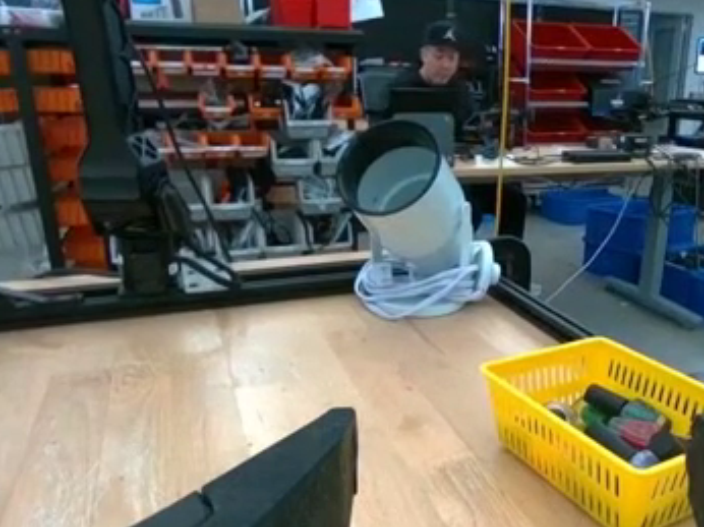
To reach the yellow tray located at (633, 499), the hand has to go right.
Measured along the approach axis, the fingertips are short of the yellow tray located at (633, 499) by 7.6 in.
